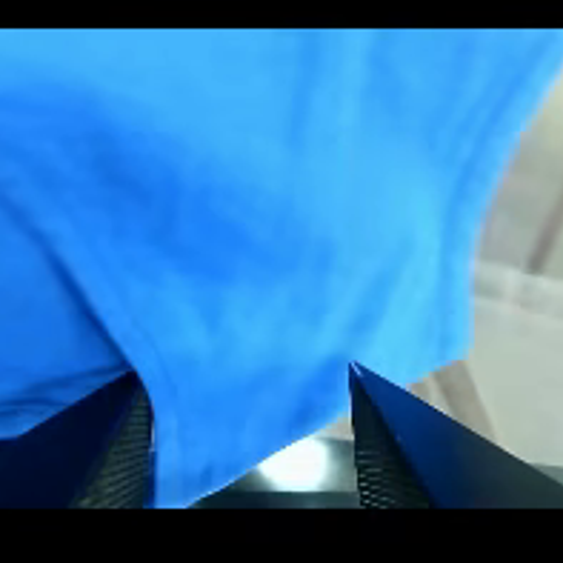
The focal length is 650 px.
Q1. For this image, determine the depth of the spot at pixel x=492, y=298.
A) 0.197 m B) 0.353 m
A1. A

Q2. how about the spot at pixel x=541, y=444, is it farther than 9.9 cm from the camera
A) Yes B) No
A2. A

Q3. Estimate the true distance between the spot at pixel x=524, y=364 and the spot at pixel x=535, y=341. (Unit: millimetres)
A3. 8 mm

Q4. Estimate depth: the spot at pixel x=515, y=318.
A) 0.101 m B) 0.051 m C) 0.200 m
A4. C

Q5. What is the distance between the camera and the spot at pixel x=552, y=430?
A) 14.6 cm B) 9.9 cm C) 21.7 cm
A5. C

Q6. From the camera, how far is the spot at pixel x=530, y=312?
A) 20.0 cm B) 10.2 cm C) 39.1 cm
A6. A

